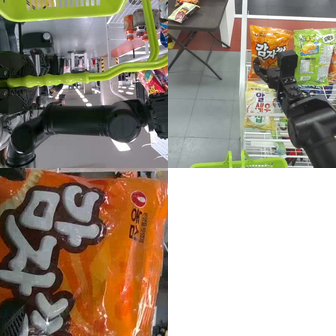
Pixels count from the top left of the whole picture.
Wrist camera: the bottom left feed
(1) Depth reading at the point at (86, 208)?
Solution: 0.176 m
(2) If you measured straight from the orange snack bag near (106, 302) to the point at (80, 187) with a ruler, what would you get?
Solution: 0.079 m
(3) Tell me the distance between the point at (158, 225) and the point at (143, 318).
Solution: 0.065 m
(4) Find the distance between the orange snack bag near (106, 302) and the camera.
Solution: 0.172 m
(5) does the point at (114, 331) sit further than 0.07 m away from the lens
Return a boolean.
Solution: true
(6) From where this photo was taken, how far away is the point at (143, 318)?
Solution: 0.179 m
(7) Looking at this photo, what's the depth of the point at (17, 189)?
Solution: 0.189 m
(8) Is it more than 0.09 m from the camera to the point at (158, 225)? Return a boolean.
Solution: true
